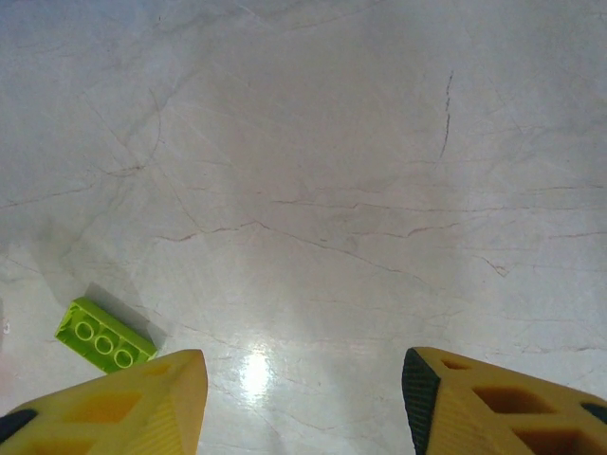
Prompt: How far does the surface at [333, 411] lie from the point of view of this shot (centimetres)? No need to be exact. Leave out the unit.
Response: 24

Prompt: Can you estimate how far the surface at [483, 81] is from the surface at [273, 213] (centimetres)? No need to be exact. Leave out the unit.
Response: 14

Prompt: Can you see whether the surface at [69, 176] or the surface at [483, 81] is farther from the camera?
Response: surface at [69, 176]

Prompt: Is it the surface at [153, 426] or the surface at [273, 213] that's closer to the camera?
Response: surface at [153, 426]

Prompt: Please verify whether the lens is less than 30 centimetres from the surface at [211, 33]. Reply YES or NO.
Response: YES

